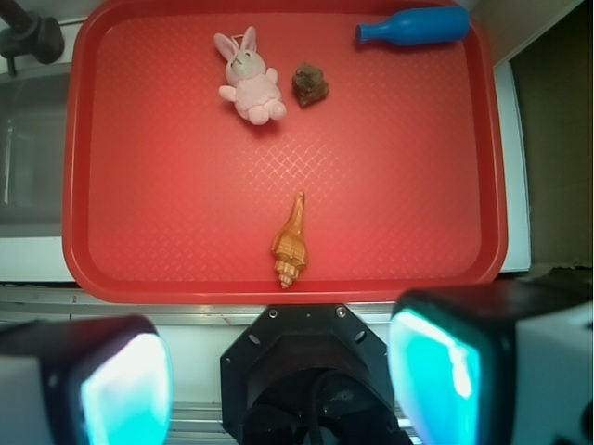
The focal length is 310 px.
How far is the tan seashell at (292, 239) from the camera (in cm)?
26.9
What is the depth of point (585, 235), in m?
0.243
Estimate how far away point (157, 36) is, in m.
0.297
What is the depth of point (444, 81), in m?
0.300
